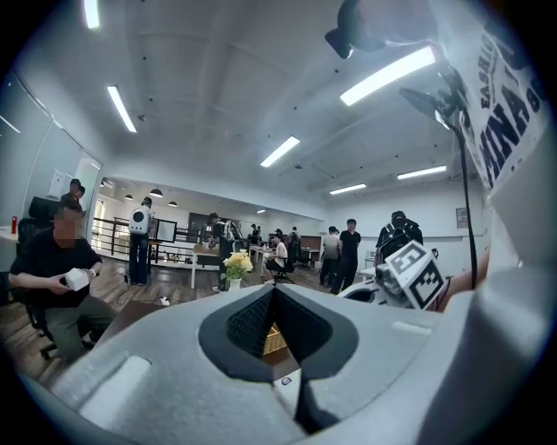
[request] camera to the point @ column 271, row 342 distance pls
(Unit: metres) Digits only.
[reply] 0.37
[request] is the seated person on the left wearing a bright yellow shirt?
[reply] No, the seated person on the left is wearing a black shirt.
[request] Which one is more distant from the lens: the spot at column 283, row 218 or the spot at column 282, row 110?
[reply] spot at column 283, row 218
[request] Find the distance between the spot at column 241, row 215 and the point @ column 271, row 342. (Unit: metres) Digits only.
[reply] 6.37
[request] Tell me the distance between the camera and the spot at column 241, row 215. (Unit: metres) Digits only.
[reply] 6.47
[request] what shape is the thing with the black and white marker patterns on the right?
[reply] Roughly a cube
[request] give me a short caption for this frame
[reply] Wrist-camera view of a busy workspace
